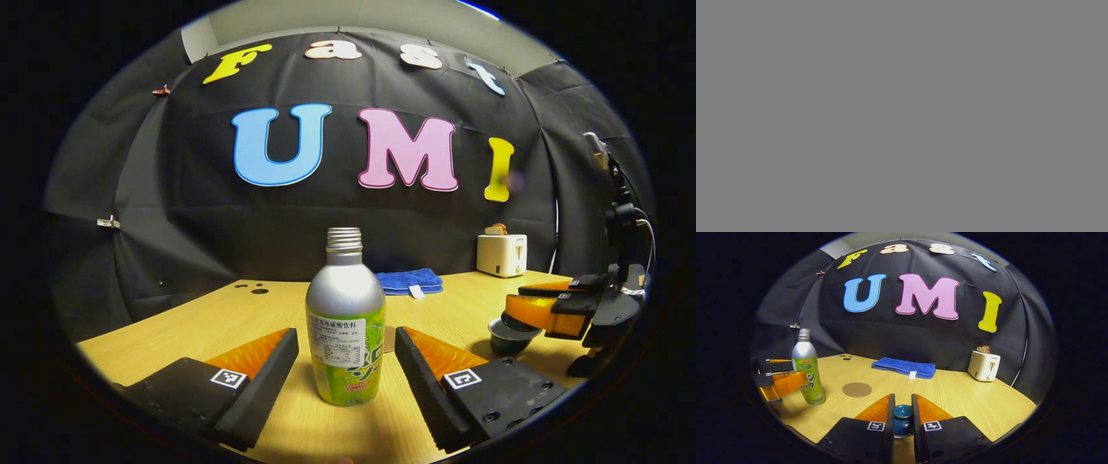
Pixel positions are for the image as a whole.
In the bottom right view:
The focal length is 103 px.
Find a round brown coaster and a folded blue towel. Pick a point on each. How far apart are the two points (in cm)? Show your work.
Round brown coaster: at (856, 389), depth ≈ 29.9 cm
Folded blue towel: at (904, 366), depth ≈ 61.7 cm
Difference in the image plane ≈ 16.9 cm
Depth difference = 61.7 - 29.9 = 31.8 cm
Total distance = sqrt(difference in the image plane^2 + depth difference^2) = sqrt(16.9^2 + 31.8^2) = 36.0 cm
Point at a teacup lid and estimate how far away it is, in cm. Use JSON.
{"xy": [902, 412], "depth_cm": 9.6}
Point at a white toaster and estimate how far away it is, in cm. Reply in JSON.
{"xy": [983, 366], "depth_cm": 42.5}
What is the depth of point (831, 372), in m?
0.40
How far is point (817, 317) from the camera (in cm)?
61.4
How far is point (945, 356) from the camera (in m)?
0.65
